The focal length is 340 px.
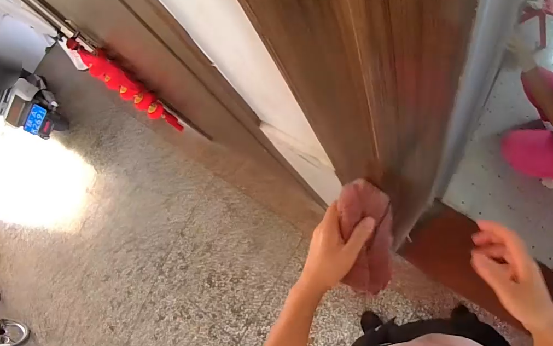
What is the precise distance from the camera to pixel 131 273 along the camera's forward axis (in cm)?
184.5

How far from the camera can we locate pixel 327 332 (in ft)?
4.476

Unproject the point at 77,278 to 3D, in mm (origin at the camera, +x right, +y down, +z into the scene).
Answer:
(-1496, 673, 2076)

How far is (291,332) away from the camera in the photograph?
1.272 ft

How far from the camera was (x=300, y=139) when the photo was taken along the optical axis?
575mm

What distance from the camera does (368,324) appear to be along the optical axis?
1312 millimetres

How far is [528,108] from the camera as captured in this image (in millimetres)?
1386

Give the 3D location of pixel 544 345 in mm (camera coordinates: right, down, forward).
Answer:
(280, 177, 238)

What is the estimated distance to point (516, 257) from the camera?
29.7 centimetres

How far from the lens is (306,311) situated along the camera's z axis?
400 mm

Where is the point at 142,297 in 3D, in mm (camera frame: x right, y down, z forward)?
(-809, 672, 1753)

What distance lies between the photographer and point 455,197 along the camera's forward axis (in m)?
1.357
